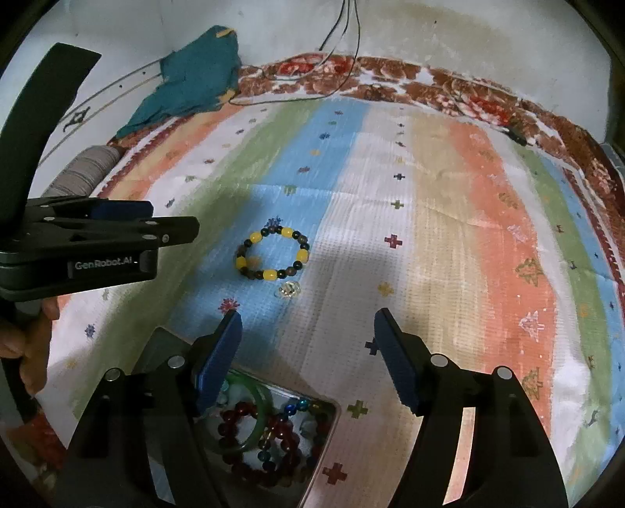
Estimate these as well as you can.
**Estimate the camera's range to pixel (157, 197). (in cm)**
34.1

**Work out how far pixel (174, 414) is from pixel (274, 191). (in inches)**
11.9

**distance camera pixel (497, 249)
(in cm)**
22.8

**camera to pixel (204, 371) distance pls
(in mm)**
68

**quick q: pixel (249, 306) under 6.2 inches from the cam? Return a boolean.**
False

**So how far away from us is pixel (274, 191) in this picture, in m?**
0.319

